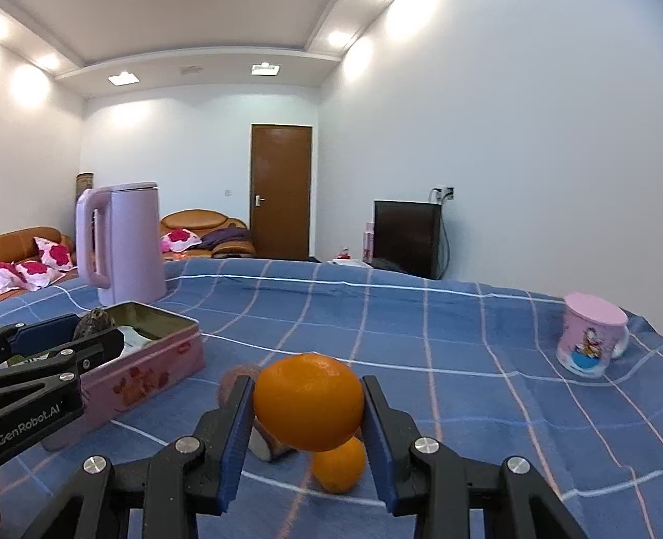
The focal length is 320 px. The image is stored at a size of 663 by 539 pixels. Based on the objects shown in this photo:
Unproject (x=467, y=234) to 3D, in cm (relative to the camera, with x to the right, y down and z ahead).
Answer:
(72.2, -19.6, 157.9)

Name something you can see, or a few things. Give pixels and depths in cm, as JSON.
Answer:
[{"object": "large orange", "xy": [308, 400], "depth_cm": 9.3}]

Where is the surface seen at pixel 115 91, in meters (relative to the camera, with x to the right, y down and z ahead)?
(-3.047, -2.748, 3.338)

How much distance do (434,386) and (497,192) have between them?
133.9 cm

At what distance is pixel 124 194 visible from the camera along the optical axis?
43.5 cm

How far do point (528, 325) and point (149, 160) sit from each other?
15.185ft

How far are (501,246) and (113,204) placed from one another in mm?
1460

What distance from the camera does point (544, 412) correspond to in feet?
0.765

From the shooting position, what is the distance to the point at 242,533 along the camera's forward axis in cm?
12.3

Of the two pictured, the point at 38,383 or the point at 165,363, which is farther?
the point at 165,363

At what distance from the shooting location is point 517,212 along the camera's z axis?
4.007 ft

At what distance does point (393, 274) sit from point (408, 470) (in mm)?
442

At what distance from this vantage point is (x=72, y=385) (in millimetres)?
90

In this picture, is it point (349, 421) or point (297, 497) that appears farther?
point (297, 497)

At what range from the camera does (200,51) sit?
2.842 metres

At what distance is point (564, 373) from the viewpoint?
1.002ft

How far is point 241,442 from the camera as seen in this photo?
0.262 ft

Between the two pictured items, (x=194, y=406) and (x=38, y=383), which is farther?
(x=194, y=406)
